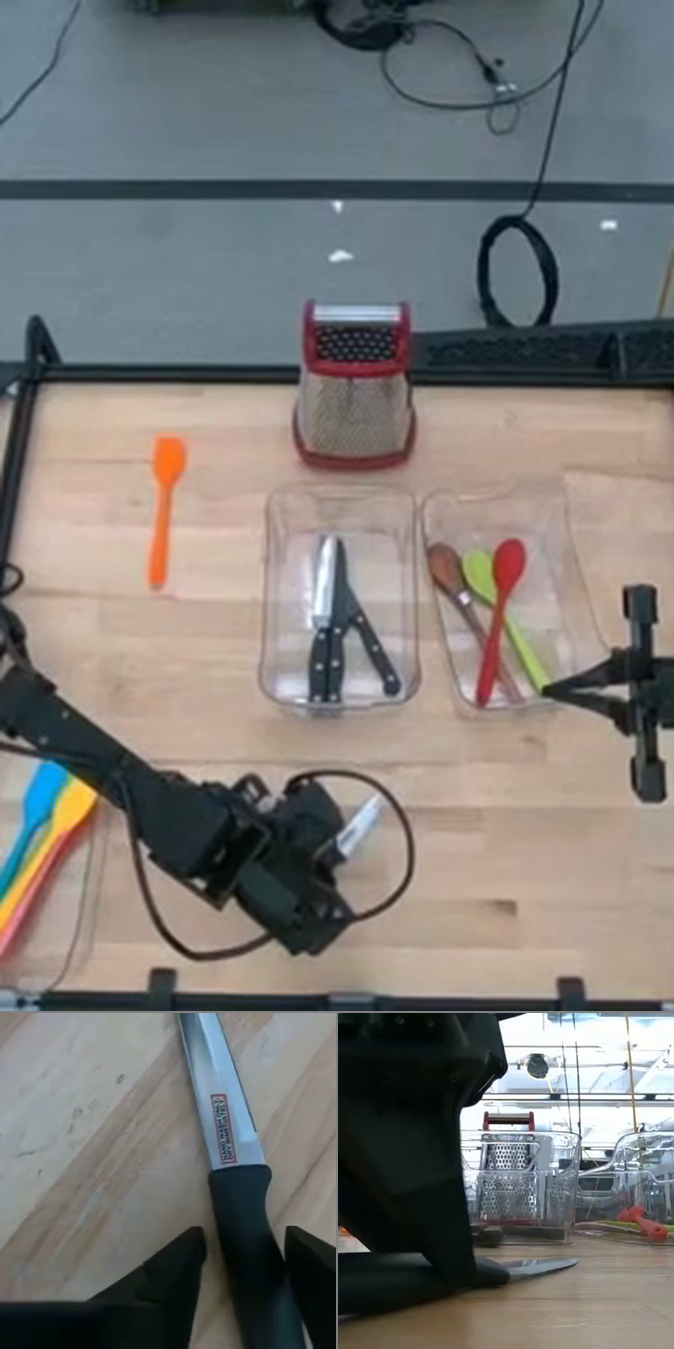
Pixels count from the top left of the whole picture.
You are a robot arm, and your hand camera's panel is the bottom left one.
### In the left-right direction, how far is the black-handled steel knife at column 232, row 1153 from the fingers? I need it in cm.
0.3 cm left

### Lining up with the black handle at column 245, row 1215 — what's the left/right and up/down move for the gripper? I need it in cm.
0.1 cm right, then 1.2 cm up

